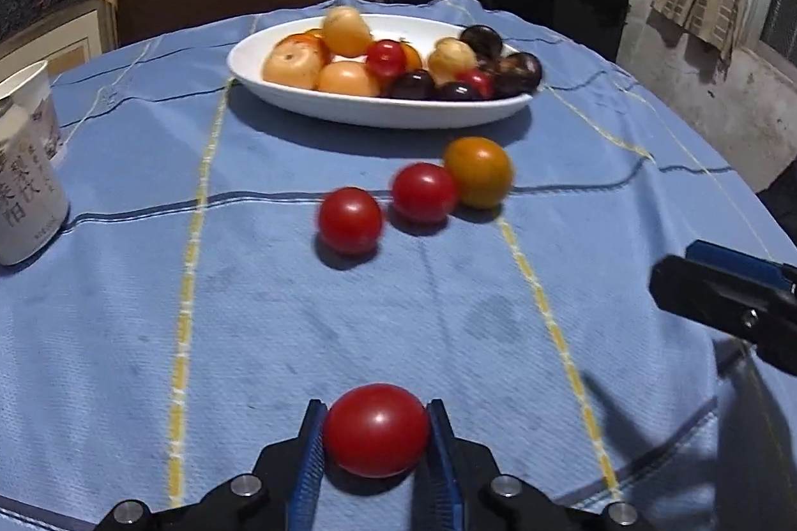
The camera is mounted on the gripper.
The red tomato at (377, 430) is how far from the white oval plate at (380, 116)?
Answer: 18.1 cm
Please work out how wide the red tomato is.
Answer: 3.0 cm
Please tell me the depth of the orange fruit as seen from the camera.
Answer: 17.6 cm
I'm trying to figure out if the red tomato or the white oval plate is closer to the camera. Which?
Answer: the red tomato
